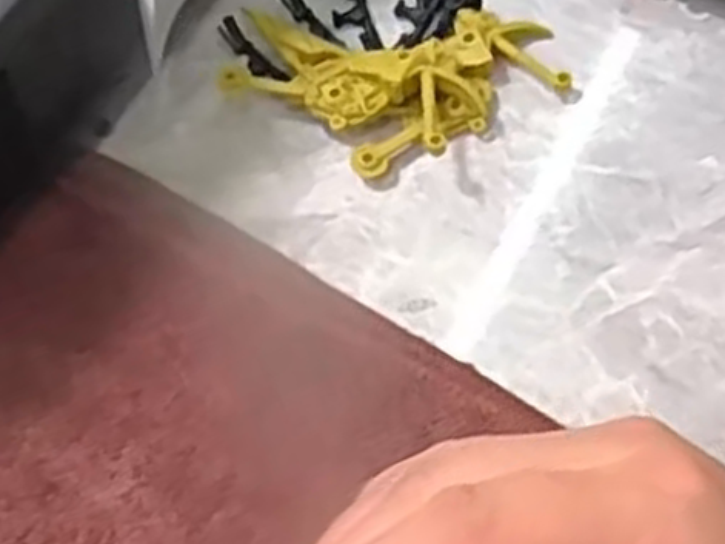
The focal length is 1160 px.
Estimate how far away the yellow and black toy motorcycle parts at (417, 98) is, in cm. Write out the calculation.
Edge pixels: (221, 87), (573, 87)
Physical size ≈ 13.6 cm
Apparent size = 573 − 221 = 352 px
Depth = focal length × physical size / apparent size = 1160 × 13.6 / 352 = 44.8 cm
